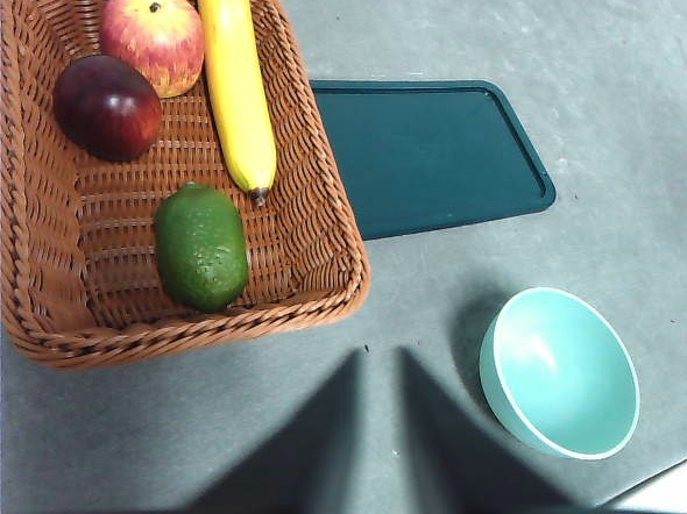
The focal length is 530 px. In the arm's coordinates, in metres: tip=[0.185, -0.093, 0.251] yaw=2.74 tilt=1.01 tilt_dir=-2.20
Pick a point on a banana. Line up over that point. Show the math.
Banana: pixel (235, 71)
Where the gripper would land: (246, 509)
Error right in the image ≈ -0.056 m
Error up in the image ≈ 0.273 m
Image right, in the arm's axes = (cos(yaw), sin(yaw)) = (cos(2.74), sin(2.74)) = (-0.920, 0.391)
Image up, in the arm's axes = (-sin(yaw), cos(yaw)) = (-0.391, -0.920)
Move = error right × image right + error up × image up = -0.056 × (-0.920, 0.391) + 0.273 × (-0.391, -0.920) = (-0.055, -0.273) m
New position = tip + move = (0.185, -0.093) + (-0.055, -0.273) = (0.130, -0.366) m
Length of the move = √((-0.055)² + (-0.273)²) = 0.278 m
Lined up before the move (within 0.02 m)? 0.278 ≥ 0.02, so no
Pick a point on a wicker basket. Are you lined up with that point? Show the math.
Wicker basket: pixel (338, 247)
Where the gripper would land: (246, 509)
Error right in the image ≈ 0.031 m
Error up in the image ≈ 0.148 m
Image right, in the arm's axes = (cos(yaw), sin(yaw)) = (cos(2.74), sin(2.74)) = (-0.920, 0.391)
Image up, in the arm's axes = (-sin(yaw), cos(yaw)) = (-0.391, -0.920)
Move = error right × image right + error up × image up = 0.031 × (-0.920, 0.391) + 0.148 × (-0.391, -0.920) = (-0.086, -0.124) m
New position = tip + move = (0.185, -0.093) + (-0.086, -0.124) = (0.099, -0.217) m
Length of the move = √((-0.086)² + (-0.124)²) = 0.151 m
Lined up (within 0.02 m)? 0.151 ≥ 0.02, so no
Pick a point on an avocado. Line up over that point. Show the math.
Avocado: pixel (203, 247)
Where the gripper would land: (246, 509)
Error right in the image ≈ -0.052 m
Error up in the image ≈ 0.126 m
Image right, in the arm's axes = (cos(yaw), sin(yaw)) = (cos(2.74), sin(2.74)) = (-0.920, 0.391)
Image up, in the arm's axes = (-sin(yaw), cos(yaw)) = (-0.391, -0.920)
Move = error right × image right + error up × image up = -0.052 × (-0.920, 0.391) + 0.126 × (-0.391, -0.920) = (-0.001, -0.136) m
New position = tip + move = (0.185, -0.093) + (-0.001, -0.136) = (0.184, -0.229) m
Length of the move = √((-0.001)² + (-0.136)²) = 0.136 m
Lined up before the move (within 0.02 m)? 0.136 ≥ 0.02, so no
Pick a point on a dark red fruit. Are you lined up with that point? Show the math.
Dark red fruit: pixel (107, 107)
Where the gripper would land: (246, 509)
Error right in the image ≈ -0.123 m
Error up in the image ≈ 0.204 m
Image right, in the arm's axes = (cos(yaw), sin(yaw)) = (cos(2.74), sin(2.74)) = (-0.920, 0.391)
Image up, in the arm's axes = (-sin(yaw), cos(yaw)) = (-0.391, -0.920)
Move = error right × image right + error up × image up = -0.123 × (-0.920, 0.391) + 0.204 × (-0.391, -0.920) = (0.033, -0.236) m
New position = tip + move = (0.185, -0.093) + (0.033, -0.236) = (0.218, -0.329) m
Length of the move = √(0.033² + (-0.236)²) = 0.238 m
Lined up (within 0.02 m)? 0.238 ≥ 0.02, so no
